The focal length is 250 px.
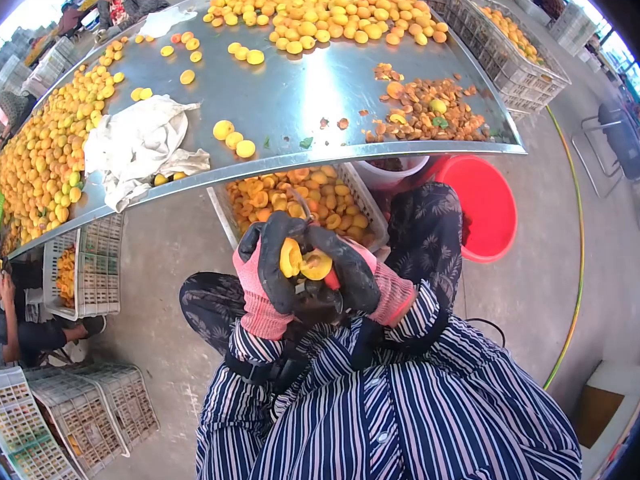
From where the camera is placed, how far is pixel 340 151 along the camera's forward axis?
440 mm

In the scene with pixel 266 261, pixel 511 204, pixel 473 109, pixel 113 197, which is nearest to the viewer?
pixel 266 261

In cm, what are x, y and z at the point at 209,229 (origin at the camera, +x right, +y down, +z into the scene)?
(-41.7, -4.3, 87.7)

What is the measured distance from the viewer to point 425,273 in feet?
1.337

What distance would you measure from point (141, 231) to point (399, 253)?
1.008 meters

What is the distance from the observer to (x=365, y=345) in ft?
1.142

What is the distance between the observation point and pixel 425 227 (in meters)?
0.411

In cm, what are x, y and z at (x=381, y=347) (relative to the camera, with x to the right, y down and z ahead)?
(9.5, 16.1, 34.3)

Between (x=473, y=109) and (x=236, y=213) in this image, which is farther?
(x=236, y=213)

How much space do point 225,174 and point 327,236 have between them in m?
0.259

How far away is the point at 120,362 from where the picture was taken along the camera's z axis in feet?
2.481

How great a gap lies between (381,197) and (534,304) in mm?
966

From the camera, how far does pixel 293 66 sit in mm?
531

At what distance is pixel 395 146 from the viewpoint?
42.8 cm

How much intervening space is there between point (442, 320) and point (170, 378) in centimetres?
103.7

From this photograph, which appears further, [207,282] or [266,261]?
[207,282]

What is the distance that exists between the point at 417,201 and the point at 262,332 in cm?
34.9

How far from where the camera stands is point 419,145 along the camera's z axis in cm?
42.3

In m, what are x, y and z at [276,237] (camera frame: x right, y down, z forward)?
(-0.046, -0.003, 0.256)

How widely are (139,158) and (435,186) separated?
0.613 meters

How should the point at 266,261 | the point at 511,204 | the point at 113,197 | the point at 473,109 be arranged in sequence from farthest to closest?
the point at 511,204 → the point at 473,109 → the point at 113,197 → the point at 266,261

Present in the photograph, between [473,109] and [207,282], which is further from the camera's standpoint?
[473,109]

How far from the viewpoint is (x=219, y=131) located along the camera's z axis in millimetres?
458
